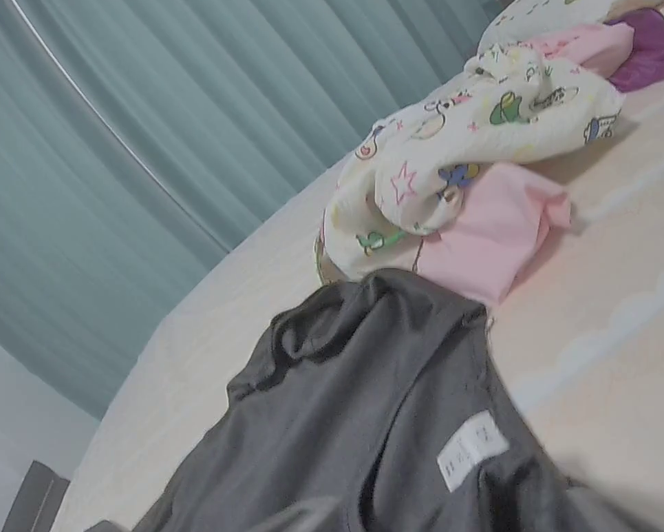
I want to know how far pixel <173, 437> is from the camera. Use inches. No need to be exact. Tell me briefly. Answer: Close to 16 inches.
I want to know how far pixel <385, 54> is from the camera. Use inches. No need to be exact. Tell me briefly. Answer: Close to 54 inches.
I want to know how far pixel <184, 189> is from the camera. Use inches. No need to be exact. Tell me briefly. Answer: Close to 64 inches.
